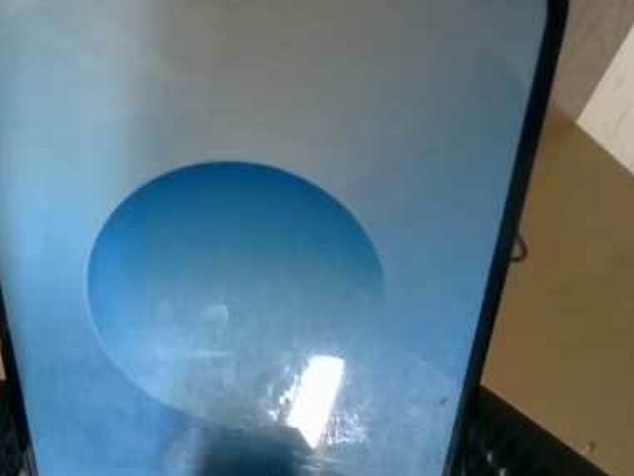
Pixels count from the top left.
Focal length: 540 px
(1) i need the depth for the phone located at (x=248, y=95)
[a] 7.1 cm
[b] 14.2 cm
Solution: [a]
